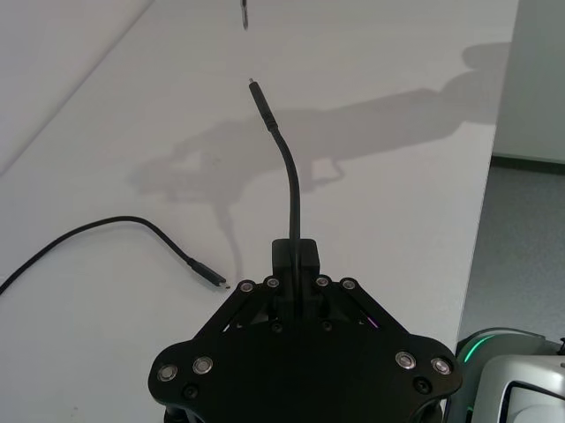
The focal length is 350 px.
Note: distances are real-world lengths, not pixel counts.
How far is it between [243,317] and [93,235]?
0.742ft

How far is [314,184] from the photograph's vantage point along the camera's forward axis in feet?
1.062

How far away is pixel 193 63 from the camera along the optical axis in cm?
45.8

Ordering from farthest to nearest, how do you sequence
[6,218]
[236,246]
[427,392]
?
[6,218] > [236,246] > [427,392]

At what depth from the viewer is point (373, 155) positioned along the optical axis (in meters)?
0.342

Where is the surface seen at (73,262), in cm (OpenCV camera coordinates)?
(-17.5, 4.7, 28.7)

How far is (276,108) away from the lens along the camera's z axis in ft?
1.287

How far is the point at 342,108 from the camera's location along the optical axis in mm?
387

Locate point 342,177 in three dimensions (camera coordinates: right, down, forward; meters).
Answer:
(0.055, -0.027, 0.327)

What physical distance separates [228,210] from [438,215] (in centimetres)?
18.2

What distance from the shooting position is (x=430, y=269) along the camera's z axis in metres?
0.268

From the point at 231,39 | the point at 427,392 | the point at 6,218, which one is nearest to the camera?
the point at 427,392

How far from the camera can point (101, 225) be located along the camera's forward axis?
1.010 ft

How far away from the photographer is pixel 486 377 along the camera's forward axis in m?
0.681

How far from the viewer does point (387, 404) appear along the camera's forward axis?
0.090 meters

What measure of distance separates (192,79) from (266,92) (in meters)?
0.101

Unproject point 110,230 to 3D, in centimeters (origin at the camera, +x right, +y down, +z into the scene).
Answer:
(-15.2, 2.1, 30.4)

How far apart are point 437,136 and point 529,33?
0.845 meters

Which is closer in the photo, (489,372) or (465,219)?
(465,219)

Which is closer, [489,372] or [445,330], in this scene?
[445,330]

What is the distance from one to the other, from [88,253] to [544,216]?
4.520ft

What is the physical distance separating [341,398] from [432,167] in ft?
0.926
